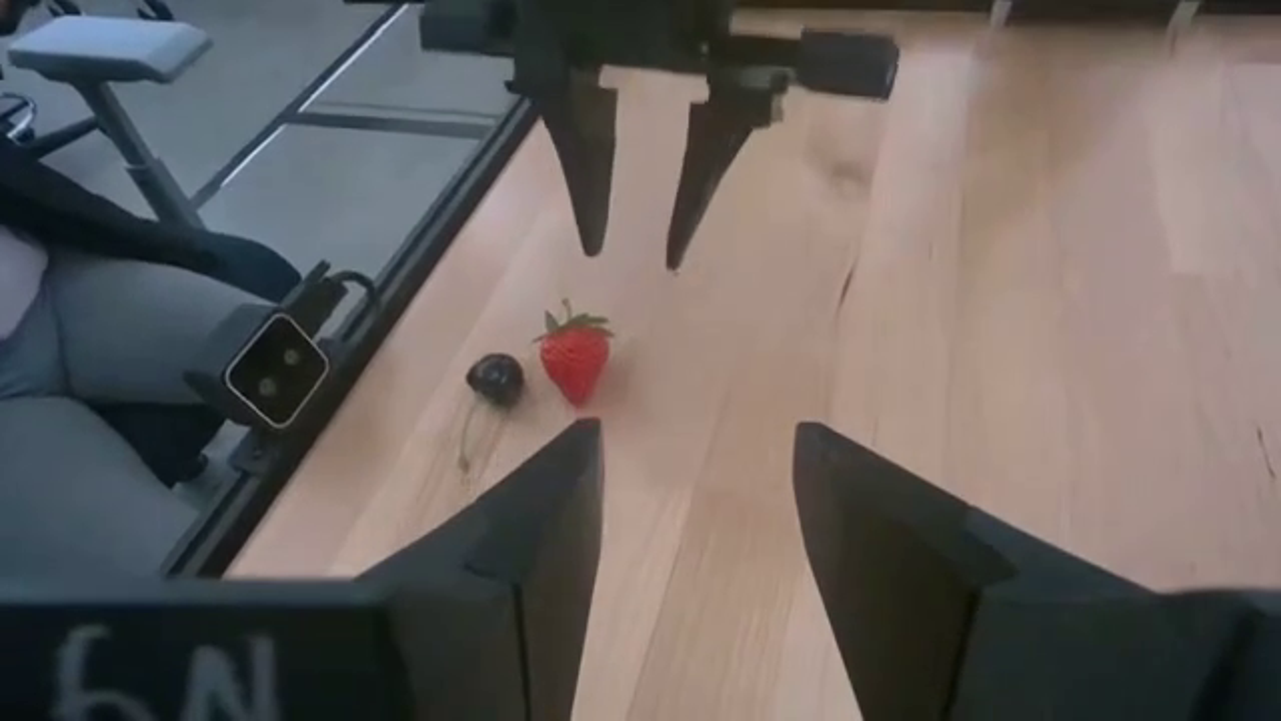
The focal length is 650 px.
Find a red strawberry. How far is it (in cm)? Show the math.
Position in the image: (575, 339)
Endpoints: (555, 383), (586, 315)
Size in the image = sqrt((586 - 555)^2 + (383 - 315)^2) = 75 px
True size: about 3.4 cm
Depth = focal length * true size / size in the image = 650 * 3.4 / 75 = 29.5 cm
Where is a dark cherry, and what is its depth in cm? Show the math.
Position in the image: (495, 377)
Endpoints: (476, 362), (521, 392)
Size in the image = sqrt((521 - 476)^2 + (392 - 362)^2) = 54 px
True size: about 2.5 cm
Depth = focal length * true size / size in the image = 650 * 2.5 / 54 = 30.1 cm
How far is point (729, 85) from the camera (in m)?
0.240
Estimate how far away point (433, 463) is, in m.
0.302
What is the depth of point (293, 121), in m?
2.458
